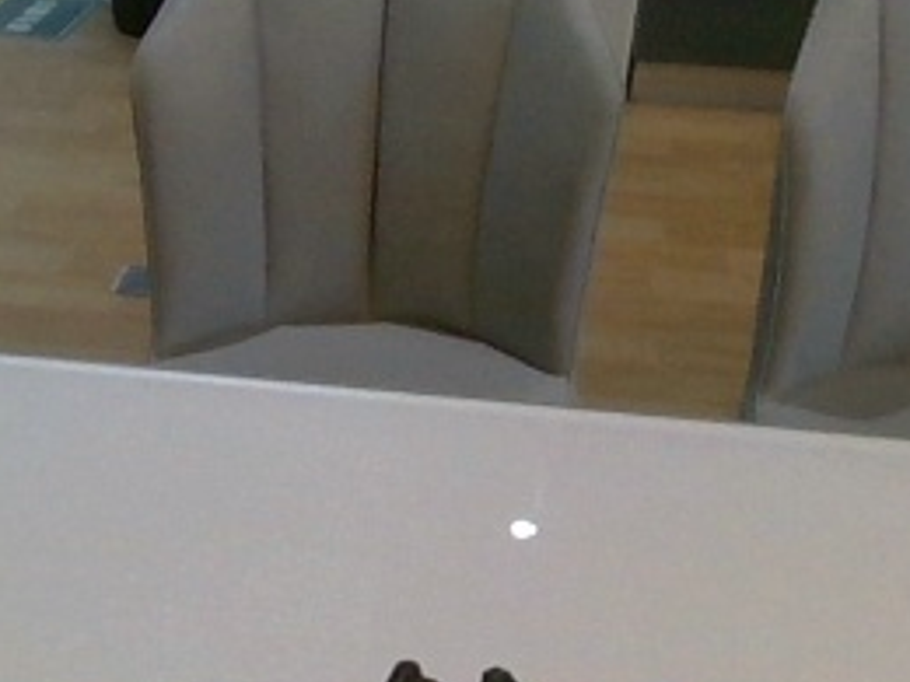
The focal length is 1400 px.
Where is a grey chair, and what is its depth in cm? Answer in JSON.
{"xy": [376, 134], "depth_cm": 142.5}
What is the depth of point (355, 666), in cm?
63.5
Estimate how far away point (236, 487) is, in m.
0.754
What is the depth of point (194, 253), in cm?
142.3
